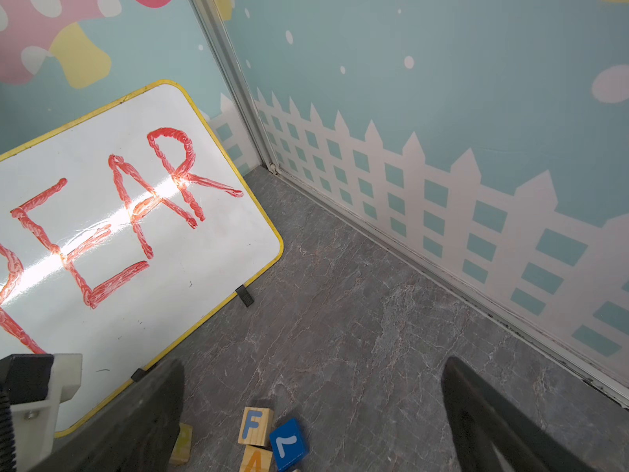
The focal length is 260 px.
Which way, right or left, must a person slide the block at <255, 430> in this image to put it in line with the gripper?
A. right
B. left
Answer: A. right
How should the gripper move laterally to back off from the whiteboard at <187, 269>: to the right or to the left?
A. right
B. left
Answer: A. right
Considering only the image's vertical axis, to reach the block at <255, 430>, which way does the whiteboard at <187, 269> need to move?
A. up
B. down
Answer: B. down
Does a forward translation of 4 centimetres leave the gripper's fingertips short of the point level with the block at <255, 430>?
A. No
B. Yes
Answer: B. Yes
